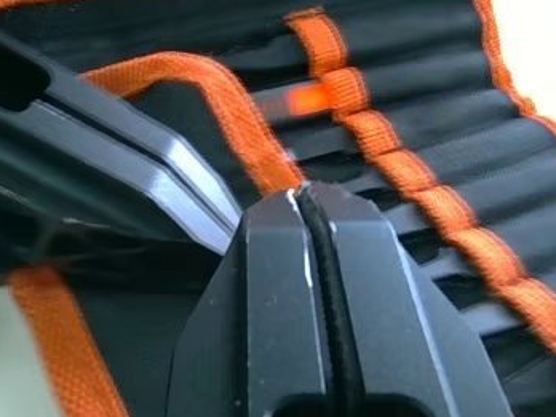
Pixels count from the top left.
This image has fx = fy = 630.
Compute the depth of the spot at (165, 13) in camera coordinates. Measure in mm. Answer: 165 millimetres
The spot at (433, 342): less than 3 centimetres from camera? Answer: Nope
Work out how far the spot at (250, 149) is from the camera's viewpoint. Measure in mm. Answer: 144 millimetres
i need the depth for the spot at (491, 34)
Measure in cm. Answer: 19.6 centimetres
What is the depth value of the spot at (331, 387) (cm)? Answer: 6.0 centimetres
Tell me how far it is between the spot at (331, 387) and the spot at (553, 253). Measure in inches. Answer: 4.1 inches
